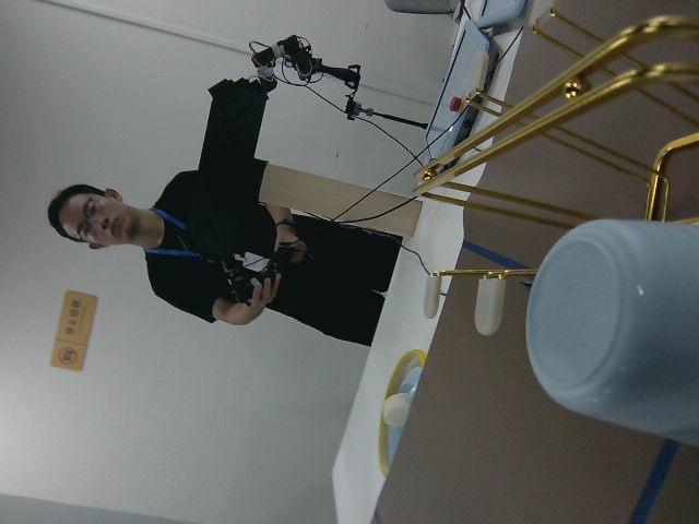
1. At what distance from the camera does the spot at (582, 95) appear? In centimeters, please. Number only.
15.5
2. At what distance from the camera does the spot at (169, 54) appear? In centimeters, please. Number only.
241.5
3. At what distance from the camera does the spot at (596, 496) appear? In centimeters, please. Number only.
33.5
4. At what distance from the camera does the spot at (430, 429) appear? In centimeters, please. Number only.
62.5
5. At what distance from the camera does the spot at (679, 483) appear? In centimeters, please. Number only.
27.7
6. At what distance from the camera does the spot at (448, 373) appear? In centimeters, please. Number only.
61.3
